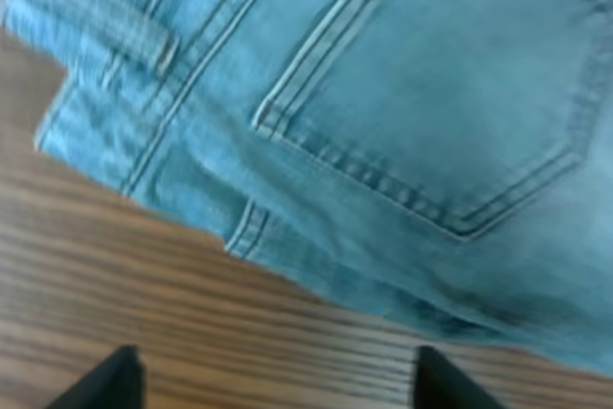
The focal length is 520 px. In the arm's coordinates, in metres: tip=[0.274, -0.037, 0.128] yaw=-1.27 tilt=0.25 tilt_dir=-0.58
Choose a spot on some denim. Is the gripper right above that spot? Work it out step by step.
Denim: at (446, 93)
Where the gripper would land: (222, 187)
Offset right in the picture ≈ 0.090 m
Offset up in the picture ≈ 0.037 m
Picture right, in the arm's axes = (cos(yaw), sin(yaw)) = (cos(-1.27), sin(-1.27)) = (0.296, -0.955)
Picture up, in the arm's axes = (-sin(yaw), cos(yaw)) = (0.955, 0.296)
Move = offset right × picture right + offset up × picture up = 0.090 × (0.296, -0.955) + 0.037 × (0.955, 0.296) = (0.062, -0.075) m
New position = tip + move = (0.274, -0.037) + (0.062, -0.075) = (0.336, -0.112) m
Length of the move = √(0.062² + (-0.075)²) = 0.097 m
Lined up (within 0.02 m)? 0.097 ≥ 0.02, so no
